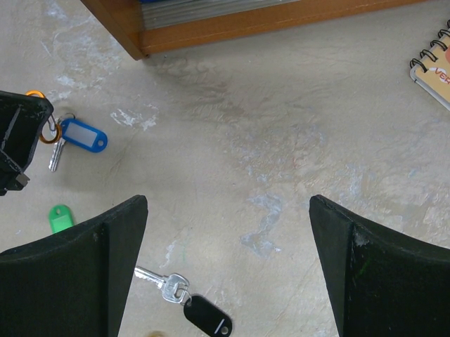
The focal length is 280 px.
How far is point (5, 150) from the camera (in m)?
0.171
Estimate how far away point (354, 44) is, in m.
0.256
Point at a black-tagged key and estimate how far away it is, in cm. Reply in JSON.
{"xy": [202, 312], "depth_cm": 24.9}
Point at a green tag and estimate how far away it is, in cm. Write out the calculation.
Location: (60, 217)
Opposite edges: (49, 220), (70, 215)
Size in pixels = √((70 − 49)² + (220 − 215)²) = 22 px
Physical size ≈ 2.2 cm
Distance = focal length × physical size ÷ size in pixels = 280 × 2.2 ÷ 22 = 28.0 cm
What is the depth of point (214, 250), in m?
0.255
